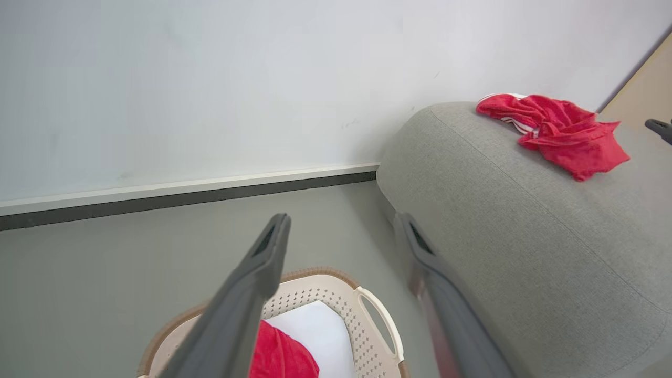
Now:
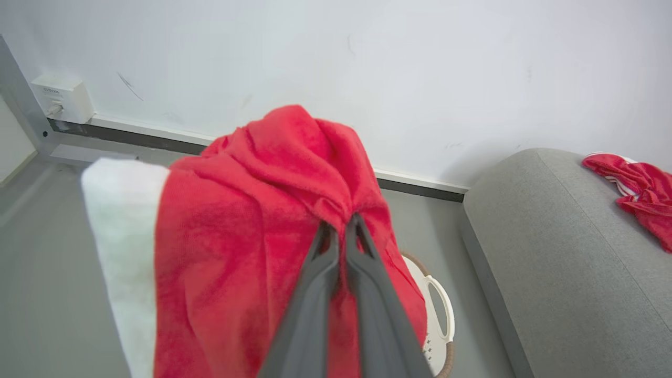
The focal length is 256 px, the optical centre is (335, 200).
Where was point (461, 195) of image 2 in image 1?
[373, 173]
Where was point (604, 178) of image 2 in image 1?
[500, 121]
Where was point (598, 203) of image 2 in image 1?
[503, 149]
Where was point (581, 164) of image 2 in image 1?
[476, 111]
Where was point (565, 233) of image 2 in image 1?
[481, 190]
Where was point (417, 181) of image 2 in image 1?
[325, 172]
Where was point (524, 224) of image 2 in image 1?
[440, 191]
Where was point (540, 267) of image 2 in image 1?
[468, 233]
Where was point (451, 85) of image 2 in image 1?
[323, 56]
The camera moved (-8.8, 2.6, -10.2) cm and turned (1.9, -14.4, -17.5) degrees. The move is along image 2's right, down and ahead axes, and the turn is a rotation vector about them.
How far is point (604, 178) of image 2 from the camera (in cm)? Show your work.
In image 1: (500, 121)
Lens distortion: too large to triangulate
Estimated depth ≈ 50.1 cm
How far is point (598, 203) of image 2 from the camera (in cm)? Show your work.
In image 1: (503, 149)
Lens distortion: too large to triangulate
Estimated depth ≈ 45.6 cm
